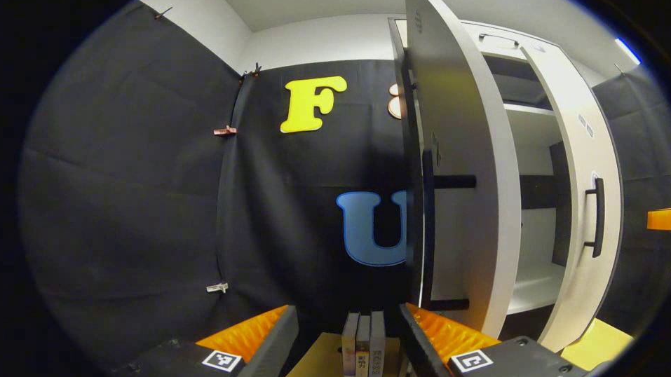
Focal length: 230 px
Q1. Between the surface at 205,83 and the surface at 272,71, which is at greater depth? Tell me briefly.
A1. Probably the surface at 272,71.

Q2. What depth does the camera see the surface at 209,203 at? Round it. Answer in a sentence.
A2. Its depth is about 76 cm.

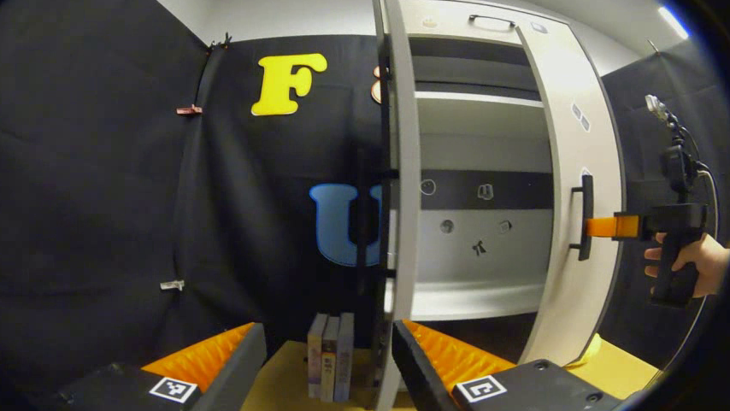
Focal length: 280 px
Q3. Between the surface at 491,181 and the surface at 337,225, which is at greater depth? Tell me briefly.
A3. Probably the surface at 337,225.

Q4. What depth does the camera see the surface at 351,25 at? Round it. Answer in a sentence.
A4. Its depth is about 102 cm.

